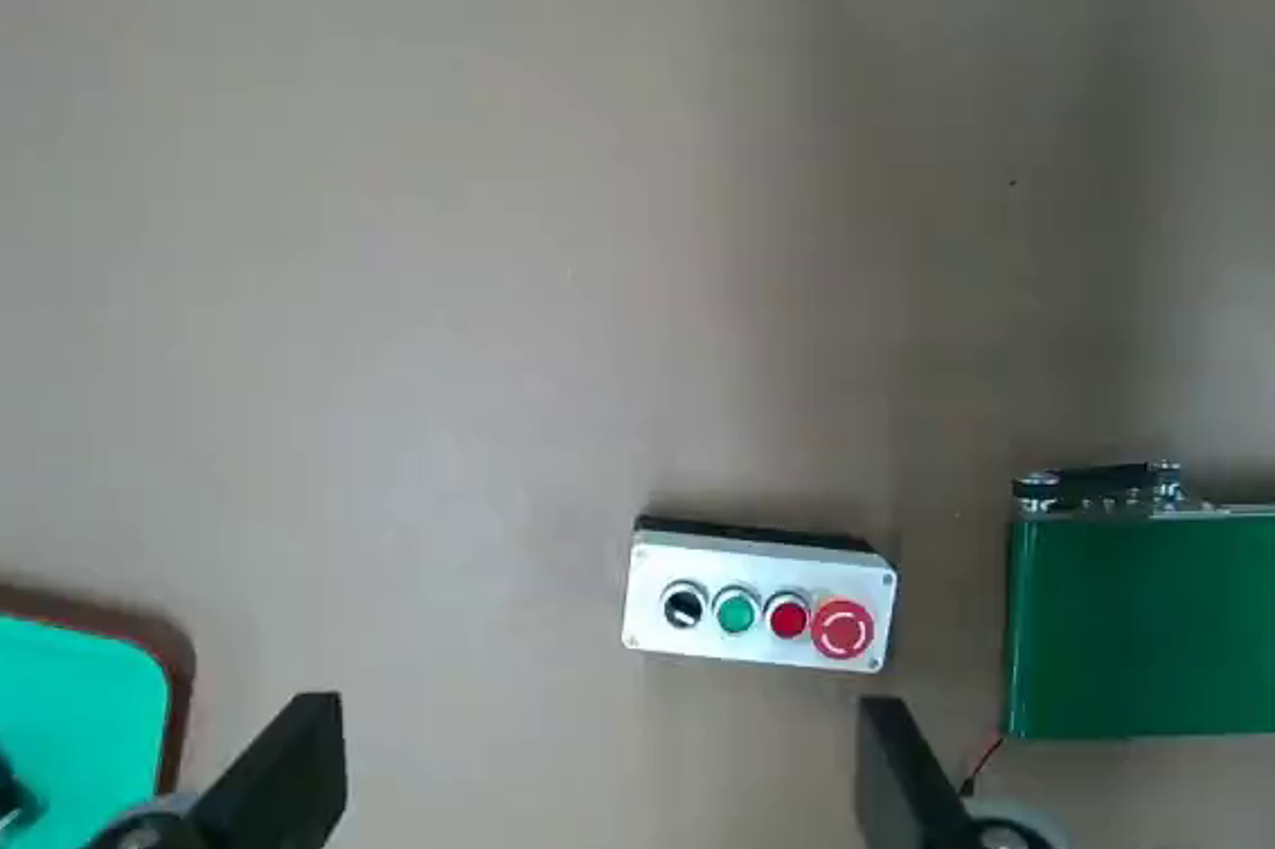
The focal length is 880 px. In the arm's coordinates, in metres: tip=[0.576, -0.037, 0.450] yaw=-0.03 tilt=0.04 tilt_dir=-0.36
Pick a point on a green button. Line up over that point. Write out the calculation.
Green button: at (735, 615)
Spot straight below the gripper: (629, 409)
Error right in the image: about 0.066 m
Error up in the image: about -0.121 m
Image right, in the arm's axes = (cos(yaw), sin(yaw)) = (cos(-0.03), sin(-0.03)) = (1.000, -0.030)
Image up, in the arm's axes = (-sin(yaw), cos(yaw)) = (0.030, 1.000)
Move = error right * image right + error up * image up = 0.066 * (1.000, -0.030) + (-0.121) * (0.030, 1.000) = (0.062, -0.123) m
Goal = tip + move = (0.576, -0.037) + (0.062, -0.123) = (0.638, -0.160) m
Distance to move = sqrt(0.062^2 + (-0.123)^2) = 0.138 m
Lined up before moving (within 0.02 m)? 0.138 >= 0.02, so no
